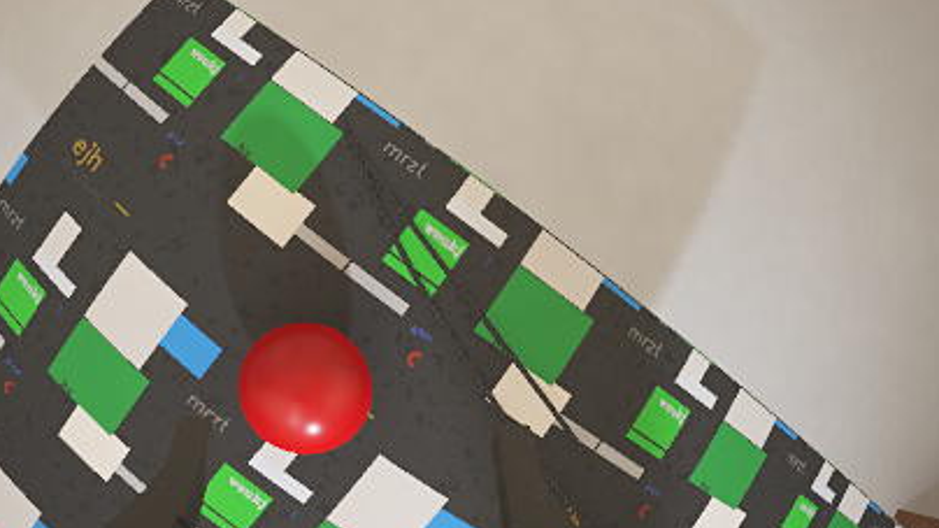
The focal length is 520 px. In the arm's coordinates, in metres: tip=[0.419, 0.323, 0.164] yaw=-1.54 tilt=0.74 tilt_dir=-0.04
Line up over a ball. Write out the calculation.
Ball: at (305, 387)
Going straight down, the gripper lands at: (357, 370)
Error right in the picture ~ -0.022 m
Error up in the picture ~ -0.006 m
Picture right, in the arm's axes = (cos(yaw), sin(yaw)) = (cos(-1.54), sin(-1.54)) = (0.031, -1.000)
Picture up, in the arm's axes = (-sin(yaw), cos(yaw)) = (1.000, 0.031)
Move = error right * picture right + error up * picture up = -0.022 * (0.031, -1.000) + (-0.006) * (1.000, 0.031) = (-0.007, 0.022) m
New position = tip + move = (0.419, 0.323) + (-0.007, 0.022) = (0.412, 0.345) m
Length of the move = sqrt((-0.007)**2 + 0.022**2) = 0.023 m
Already lined up (within 0.02 m)? 0.023 >= 0.02, so no
